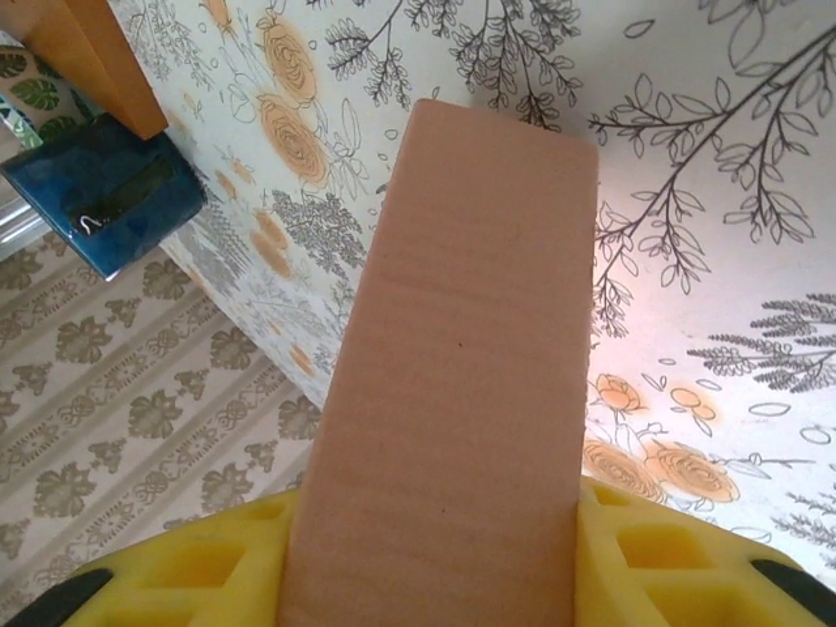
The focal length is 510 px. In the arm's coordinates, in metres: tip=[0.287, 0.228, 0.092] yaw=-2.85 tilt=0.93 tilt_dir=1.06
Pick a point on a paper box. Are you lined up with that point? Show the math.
Paper box: pixel (465, 379)
Where the gripper would land if lowered vertically: (653, 252)
Gap right in the picture ~ -0.006 m
Gap up in the picture ~ 0.022 m (measured in the arm's xy plane; from this camera angle, the point appears below the landing spot)
Picture right, in the arm's axes = (cos(yaw), sin(yaw)) = (cos(-2.85), sin(-2.85)) = (-0.958, -0.287)
Picture up, in the arm's axes = (-sin(yaw), cos(yaw)) = (0.287, -0.958)
Move = gap right * picture right + gap up * picture up = -0.006 * (-0.958, -0.287) + 0.022 * (0.287, -0.958) = (0.012, -0.019) m
Target = tip + move = (0.287, 0.228) + (0.012, -0.019) = (0.299, 0.209) m
Distance to move = sqrt(0.012**2 + (-0.019)**2) = 0.022 m
Lined up (within 0.02 m)? 0.022 >= 0.02, so no
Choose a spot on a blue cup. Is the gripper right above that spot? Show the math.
Blue cup: pixel (112, 196)
Where the gripper would land if lowered vertically: (653, 252)
Gap right in the picture ~ -0.264 m
Gap up in the picture ~ -0.117 m (measured in the arm's xy plane; from this camera angle, the point appears above the landing spot)
Picture right, in the arm's axes = (cos(yaw), sin(yaw)) = (cos(-2.85), sin(-2.85)) = (-0.958, -0.287)
Picture up, in the arm's axes = (-sin(yaw), cos(yaw)) = (0.287, -0.958)
Move = gap right * picture right + gap up * picture up = -0.264 * (-0.958, -0.287) + (-0.117) * (0.287, -0.958) = (0.219, 0.188) m
Target = tip + move = (0.287, 0.228) + (0.219, 0.188) = (0.506, 0.416) m
Distance to move = sqrt(0.219**2 + 0.188**2) = 0.289 m
Lined up (within 0.02 m)? 0.289 >= 0.02, so no
